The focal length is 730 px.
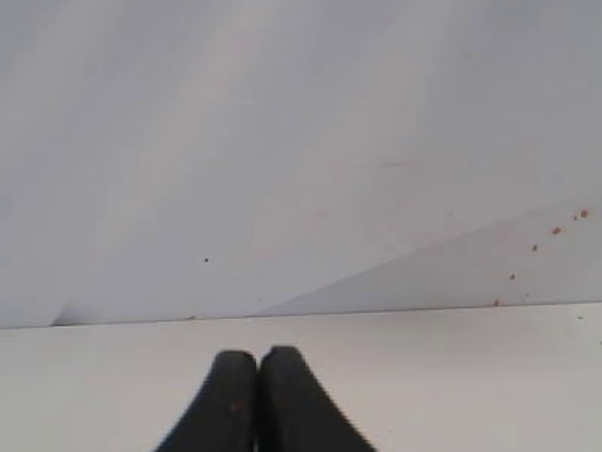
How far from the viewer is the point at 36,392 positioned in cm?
60.2

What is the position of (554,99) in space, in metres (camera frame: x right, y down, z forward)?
(0.218, -0.109, 0.660)

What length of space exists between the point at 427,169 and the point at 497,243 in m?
0.110

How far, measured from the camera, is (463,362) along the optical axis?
64.4cm

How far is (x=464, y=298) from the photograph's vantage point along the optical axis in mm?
750

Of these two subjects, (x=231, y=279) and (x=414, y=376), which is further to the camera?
(x=231, y=279)

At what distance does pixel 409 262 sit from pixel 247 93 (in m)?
0.229

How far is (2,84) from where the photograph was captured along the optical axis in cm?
62.3

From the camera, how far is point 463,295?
0.748 metres

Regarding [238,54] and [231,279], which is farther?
[231,279]

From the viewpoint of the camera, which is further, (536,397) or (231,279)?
(231,279)

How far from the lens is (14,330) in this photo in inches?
28.21

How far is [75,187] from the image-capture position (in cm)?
66.4

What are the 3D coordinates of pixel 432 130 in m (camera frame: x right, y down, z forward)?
(0.116, -0.084, 0.667)

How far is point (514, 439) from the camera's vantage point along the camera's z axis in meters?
0.533

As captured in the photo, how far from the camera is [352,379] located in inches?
24.22

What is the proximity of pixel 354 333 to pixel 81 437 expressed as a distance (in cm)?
27.3

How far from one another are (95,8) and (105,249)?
0.221m

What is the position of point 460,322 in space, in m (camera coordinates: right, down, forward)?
(0.153, 0.093, 0.723)

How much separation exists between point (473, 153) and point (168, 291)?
0.315m
